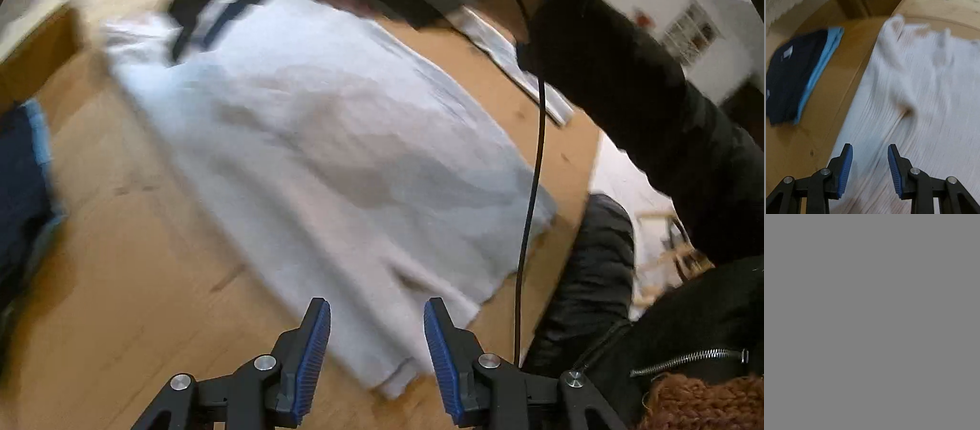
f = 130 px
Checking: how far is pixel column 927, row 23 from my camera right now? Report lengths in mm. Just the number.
241
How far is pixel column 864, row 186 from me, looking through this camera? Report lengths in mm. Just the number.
159
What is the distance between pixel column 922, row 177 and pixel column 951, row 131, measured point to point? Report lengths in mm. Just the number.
114
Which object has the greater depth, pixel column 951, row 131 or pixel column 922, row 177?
pixel column 951, row 131
